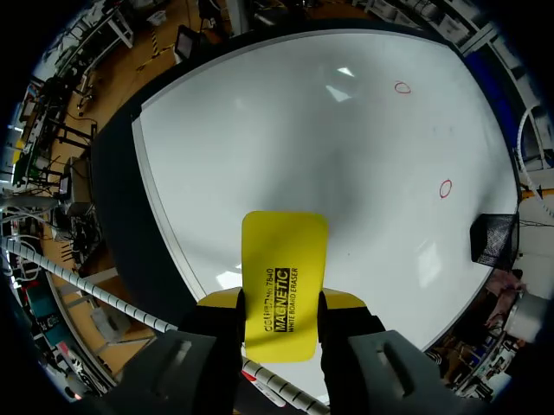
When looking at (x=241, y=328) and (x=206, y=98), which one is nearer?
(x=241, y=328)

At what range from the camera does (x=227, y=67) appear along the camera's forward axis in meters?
0.179

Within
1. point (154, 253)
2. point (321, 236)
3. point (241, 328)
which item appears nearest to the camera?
point (241, 328)

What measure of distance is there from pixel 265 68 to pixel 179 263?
25.9 centimetres

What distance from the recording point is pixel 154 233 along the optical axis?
0.582 feet

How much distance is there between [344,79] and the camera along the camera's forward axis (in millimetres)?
181

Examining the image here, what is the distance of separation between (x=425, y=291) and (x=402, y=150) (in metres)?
0.200

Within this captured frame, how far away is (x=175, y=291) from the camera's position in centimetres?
17.8

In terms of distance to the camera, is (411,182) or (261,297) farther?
(411,182)

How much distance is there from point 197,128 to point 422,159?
28.6 centimetres

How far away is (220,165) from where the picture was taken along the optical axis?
17.9 cm

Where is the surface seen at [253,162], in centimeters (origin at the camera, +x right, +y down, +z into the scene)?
(-2.9, -5.0, 17.9)

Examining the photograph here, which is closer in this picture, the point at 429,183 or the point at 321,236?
the point at 321,236

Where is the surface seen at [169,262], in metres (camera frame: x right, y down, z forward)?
(-0.131, 0.059, 0.178)

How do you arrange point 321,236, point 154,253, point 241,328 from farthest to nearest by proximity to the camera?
point 154,253 → point 321,236 → point 241,328

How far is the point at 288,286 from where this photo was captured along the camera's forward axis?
9.1 cm

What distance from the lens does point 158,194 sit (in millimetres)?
178

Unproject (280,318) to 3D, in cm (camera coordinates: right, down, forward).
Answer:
(-0.1, 5.9, 8.9)

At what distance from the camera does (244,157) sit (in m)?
0.179

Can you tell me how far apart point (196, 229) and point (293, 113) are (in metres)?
0.164

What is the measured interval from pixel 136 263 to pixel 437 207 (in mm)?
412

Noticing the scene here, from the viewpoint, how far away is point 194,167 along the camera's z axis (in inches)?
7.02

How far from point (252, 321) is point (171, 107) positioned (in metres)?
0.252
